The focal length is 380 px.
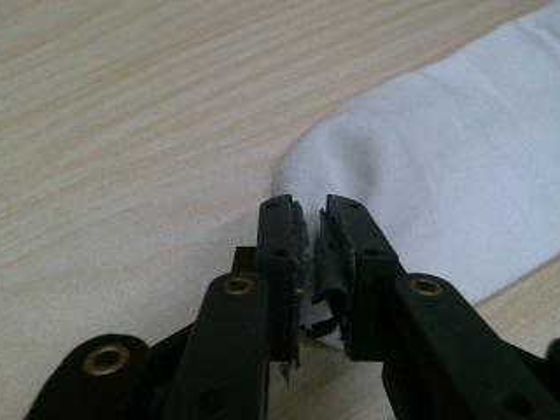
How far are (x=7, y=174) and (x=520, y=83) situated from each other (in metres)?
0.186

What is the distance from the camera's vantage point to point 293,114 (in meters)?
0.135

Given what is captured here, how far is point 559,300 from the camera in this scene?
0.112m

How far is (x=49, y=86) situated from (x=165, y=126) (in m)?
0.046

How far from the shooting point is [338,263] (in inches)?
3.25

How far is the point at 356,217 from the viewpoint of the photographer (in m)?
0.087

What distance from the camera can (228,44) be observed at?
0.147 metres

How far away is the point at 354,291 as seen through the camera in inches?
2.90

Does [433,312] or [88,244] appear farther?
[88,244]

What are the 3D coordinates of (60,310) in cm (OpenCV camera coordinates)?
(-6.0, 2.8, 10.3)

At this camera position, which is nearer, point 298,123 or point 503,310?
point 503,310

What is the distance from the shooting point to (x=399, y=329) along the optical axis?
2.52 inches

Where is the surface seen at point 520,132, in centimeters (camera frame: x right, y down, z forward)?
(8.7, -2.8, 13.7)

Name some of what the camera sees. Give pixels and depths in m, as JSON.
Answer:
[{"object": "sock", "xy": [473, 175], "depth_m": 0.128}]

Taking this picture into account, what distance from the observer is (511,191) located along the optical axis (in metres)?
0.127

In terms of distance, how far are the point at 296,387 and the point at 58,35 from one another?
15.2 cm

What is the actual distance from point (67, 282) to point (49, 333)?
14mm

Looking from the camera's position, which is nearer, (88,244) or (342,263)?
(342,263)
